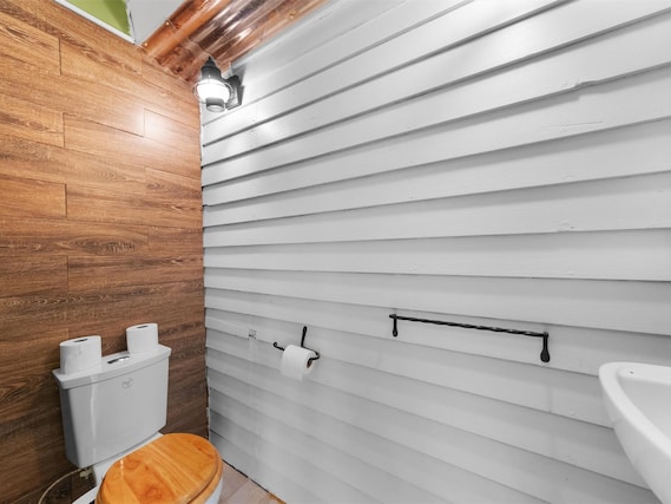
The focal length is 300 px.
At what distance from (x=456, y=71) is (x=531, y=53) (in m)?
0.22

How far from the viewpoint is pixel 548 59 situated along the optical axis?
923mm

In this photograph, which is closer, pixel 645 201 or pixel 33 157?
pixel 645 201

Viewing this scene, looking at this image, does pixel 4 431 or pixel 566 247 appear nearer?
pixel 566 247

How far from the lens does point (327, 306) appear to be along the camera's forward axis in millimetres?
1451

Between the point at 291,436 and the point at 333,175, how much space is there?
1359 mm

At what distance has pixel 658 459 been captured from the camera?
47 cm

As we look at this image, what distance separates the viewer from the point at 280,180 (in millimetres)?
1586

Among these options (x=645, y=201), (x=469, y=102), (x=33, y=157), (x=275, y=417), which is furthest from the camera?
(x=275, y=417)

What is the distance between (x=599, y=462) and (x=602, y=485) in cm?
7

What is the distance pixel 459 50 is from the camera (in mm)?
1061

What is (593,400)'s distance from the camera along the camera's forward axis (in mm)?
895

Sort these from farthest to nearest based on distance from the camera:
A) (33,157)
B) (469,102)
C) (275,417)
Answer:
(275,417) > (33,157) > (469,102)

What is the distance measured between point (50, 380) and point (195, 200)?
3.79 feet

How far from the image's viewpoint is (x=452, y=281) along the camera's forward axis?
3.68ft

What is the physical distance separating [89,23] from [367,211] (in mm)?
1646

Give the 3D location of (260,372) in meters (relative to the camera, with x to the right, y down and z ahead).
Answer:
(-0.43, 0.69, 1.73)

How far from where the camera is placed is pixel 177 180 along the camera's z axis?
1.83m

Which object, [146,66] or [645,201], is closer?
[645,201]

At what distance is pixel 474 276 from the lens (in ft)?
3.54

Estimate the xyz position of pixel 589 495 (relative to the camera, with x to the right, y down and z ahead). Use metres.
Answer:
(0.76, 0.73, 0.91)

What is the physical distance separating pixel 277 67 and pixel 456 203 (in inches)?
46.0

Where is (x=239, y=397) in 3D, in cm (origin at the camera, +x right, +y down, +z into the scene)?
(-58, 89, 183)
